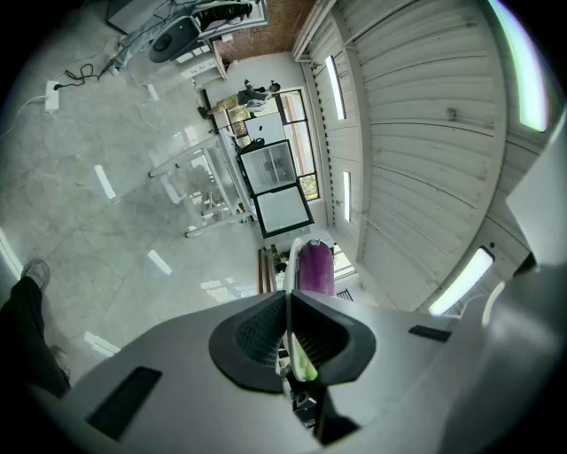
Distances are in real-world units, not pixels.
The vector from the spot at pixel (212,189) to the spot at pixel (330,220) has a length of 4.24 m.
Between the spot at pixel (326,151) and the spot at pixel (267,331), the distance is 4.54 m.
The vector from the spot at pixel (285,200) to the spot at pixel (182,300) has a length of 1.29 m.
The range from the camera to the spot at pixel (182,300) is 0.90 m.
The front-to-back separation from the spot at pixel (267,331) back to the spot at pixel (285,200) is 1.13 m.
Looking through the camera, the spot at pixel (326,151) is about 3.71 m away.
